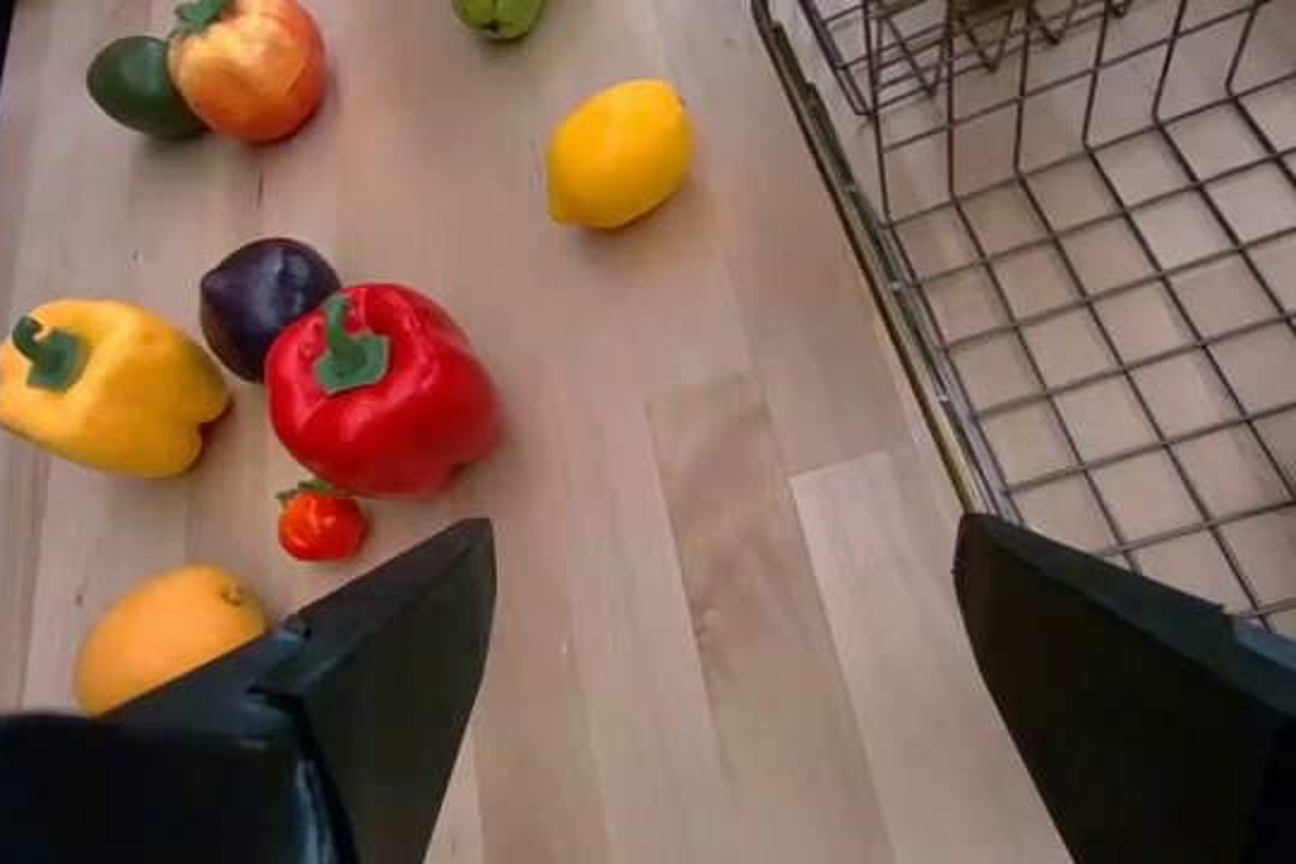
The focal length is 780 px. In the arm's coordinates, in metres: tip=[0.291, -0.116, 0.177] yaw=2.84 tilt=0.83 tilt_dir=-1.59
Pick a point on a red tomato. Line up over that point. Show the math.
Red tomato: pixel (320, 514)
Going straight down, the gripper lands at: (825, 694)
Gap right in the picture ≈ -0.195 m
Gap up in the picture ≈ 0.072 m
Picture right, in the arm's axes = (cos(yaw), sin(yaw)) = (cos(2.84), sin(2.84)) = (-0.955, 0.297)
Picture up, in the arm's axes = (-sin(yaw), cos(yaw)) = (-0.297, -0.955)
Move = gap right × picture right + gap up × picture up = -0.195 × (-0.955, 0.297) + 0.072 × (-0.297, -0.955) = (0.165, -0.127) m
Goal = tip + move = (0.291, -0.116) + (0.165, -0.127) = (0.456, -0.243) m
Distance to move = √(0.165² + (-0.127)²) = 0.208 m
Already lined up (within 0.02 m)? 0.208 ≥ 0.02, so no
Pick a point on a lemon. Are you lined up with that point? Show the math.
Lemon: pixel (620, 147)
Going straight down, the gripper lands at: (825, 694)
Gap right in the picture ≈ -0.058 m
Gap up in the picture ≈ 0.206 m
Picture right, in the arm's axes = (cos(yaw), sin(yaw)) = (cos(2.84), sin(2.84)) = (-0.955, 0.297)
Picture up, in the arm's axes = (-sin(yaw), cos(yaw)) = (-0.297, -0.955)
Move = gap right × picture right + gap up × picture up = -0.058 × (-0.955, 0.297) + 0.206 × (-0.297, -0.955) = (-0.006, -0.214) m
Goal = tip + move = (0.291, -0.116) + (-0.006, -0.214) = (0.285, -0.330) m
Distance to move = √((-0.006)² + (-0.214)²) = 0.214 m
Lined up (within 0.02 m)? 0.214 ≥ 0.02, so no
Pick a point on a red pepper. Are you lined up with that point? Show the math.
Red pepper: pixel (385, 404)
Going straight down, the gripper lands at: (825, 694)
Gap right in the picture ≈ -0.137 m
Gap up in the picture ≈ 0.093 m
Picture right, in the arm's axes = (cos(yaw), sin(yaw)) = (cos(2.84), sin(2.84)) = (-0.955, 0.297)
Picture up, in the arm's axes = (-sin(yaw), cos(yaw)) = (-0.297, -0.955)
Move = gap right × picture right + gap up × picture up = -0.137 × (-0.955, 0.297) + 0.093 × (-0.297, -0.955) = (0.103, -0.130) m
Goal = tip + move = (0.291, -0.116) + (0.103, -0.130) = (0.394, -0.246) m
Distance to move = √(0.103² + (-0.130)²) = 0.166 m
Lined up (within 0.02 m)? 0.166 ≥ 0.02, so no
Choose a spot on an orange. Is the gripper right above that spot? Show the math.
Orange: pixel (188, 615)
Going straight down, the gripper lands at: (825, 694)
Gap right in the picture ≈ -0.237 m
Gap up in the picture ≈ 0.030 m
Picture right, in the arm's axes = (cos(yaw), sin(yaw)) = (cos(2.84), sin(2.84)) = (-0.955, 0.297)
Picture up, in the arm's axes = (-sin(yaw), cos(yaw)) = (-0.297, -0.955)
Move = gap right × picture right + gap up × picture up = -0.237 × (-0.955, 0.297) + 0.030 × (-0.297, -0.955) = (0.217, -0.099) m
Goal = tip + move = (0.291, -0.116) + (0.217, -0.099) = (0.508, -0.215) m
Distance to move = √(0.217² + (-0.099)²) = 0.239 m
Lined up (within 0.02 m)? 0.239 ≥ 0.02, so no
